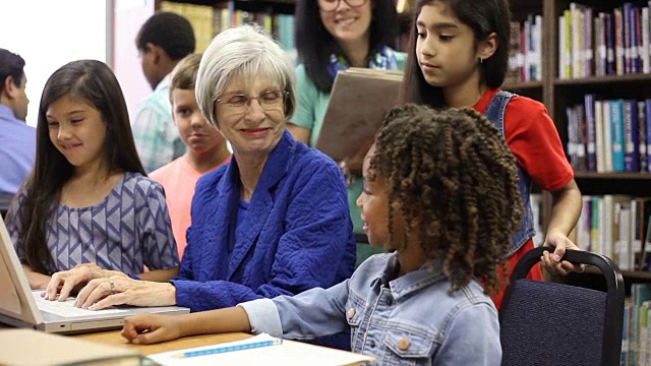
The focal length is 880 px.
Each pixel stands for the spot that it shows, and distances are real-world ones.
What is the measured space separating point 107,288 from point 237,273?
0.33 metres

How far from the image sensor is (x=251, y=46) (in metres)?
1.82

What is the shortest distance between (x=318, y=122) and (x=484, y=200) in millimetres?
1227

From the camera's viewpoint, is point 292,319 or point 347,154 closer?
point 292,319

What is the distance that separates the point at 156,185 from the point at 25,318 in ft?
2.34

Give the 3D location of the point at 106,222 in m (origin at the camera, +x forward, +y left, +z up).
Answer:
(1.95, 0.48, -0.09)

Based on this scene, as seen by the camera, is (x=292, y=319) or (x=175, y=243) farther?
(x=175, y=243)

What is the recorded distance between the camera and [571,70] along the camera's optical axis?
11.3 feet

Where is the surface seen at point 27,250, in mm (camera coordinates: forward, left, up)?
(1944, 657, -149)

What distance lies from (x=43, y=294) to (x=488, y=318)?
0.87m

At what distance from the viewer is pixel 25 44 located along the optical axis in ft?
12.2

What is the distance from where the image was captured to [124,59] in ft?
13.0

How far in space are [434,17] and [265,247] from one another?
554 millimetres

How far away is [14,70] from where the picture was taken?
2.94 meters

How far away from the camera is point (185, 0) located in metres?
3.85

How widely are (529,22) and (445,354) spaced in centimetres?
270

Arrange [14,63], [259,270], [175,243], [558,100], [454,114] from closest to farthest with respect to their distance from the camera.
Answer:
[454,114]
[259,270]
[175,243]
[14,63]
[558,100]

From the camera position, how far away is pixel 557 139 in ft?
5.62

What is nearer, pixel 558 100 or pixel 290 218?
pixel 290 218

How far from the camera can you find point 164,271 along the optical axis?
6.40 feet

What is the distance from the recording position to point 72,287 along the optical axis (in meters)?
1.56

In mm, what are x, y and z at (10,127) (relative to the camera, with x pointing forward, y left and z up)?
(2781, 994, 175)

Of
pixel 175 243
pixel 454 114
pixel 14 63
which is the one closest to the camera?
pixel 454 114
